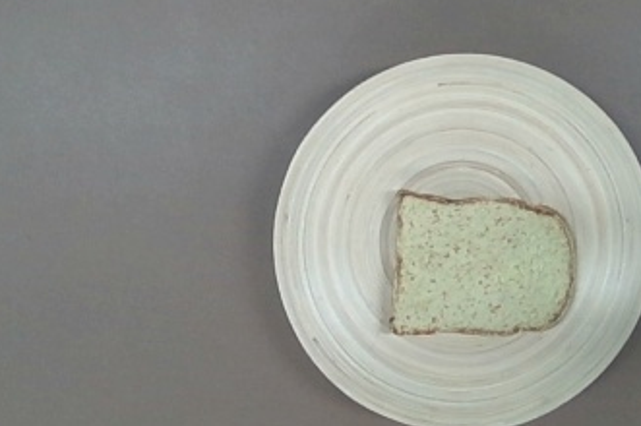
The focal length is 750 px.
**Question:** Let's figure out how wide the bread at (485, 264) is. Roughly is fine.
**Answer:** Best guess: 14cm.

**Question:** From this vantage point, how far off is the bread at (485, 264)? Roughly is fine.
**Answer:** I'd estimate 61cm.

